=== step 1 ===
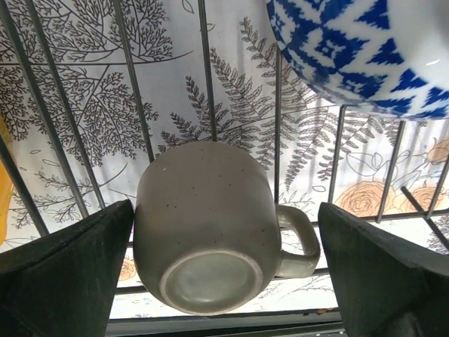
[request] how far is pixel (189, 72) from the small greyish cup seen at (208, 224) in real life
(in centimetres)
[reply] 8.0
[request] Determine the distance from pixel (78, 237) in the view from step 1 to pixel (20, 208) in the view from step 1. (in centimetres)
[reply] 12.6
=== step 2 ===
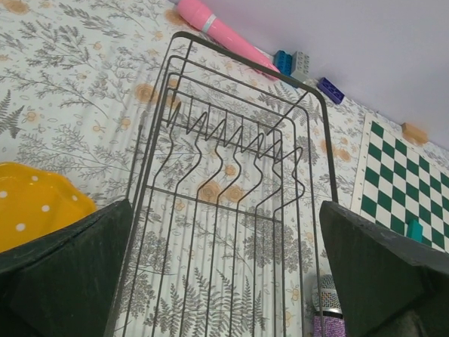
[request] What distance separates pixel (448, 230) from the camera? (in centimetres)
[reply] 68.9
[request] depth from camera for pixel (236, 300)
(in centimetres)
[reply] 41.9
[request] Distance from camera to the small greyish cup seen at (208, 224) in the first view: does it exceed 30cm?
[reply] nope
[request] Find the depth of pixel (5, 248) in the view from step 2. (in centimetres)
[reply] 32.8
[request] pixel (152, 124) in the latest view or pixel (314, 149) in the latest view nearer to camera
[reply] pixel (152, 124) in the latest view
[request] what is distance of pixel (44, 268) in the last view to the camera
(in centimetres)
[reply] 8.1
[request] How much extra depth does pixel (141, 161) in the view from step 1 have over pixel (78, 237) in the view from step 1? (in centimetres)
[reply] 8.6
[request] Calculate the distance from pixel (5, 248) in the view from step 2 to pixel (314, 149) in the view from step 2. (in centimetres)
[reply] 50.5
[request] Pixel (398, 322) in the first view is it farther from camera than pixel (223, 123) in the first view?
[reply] nope
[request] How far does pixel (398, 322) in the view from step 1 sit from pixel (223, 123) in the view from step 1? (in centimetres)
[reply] 12.2
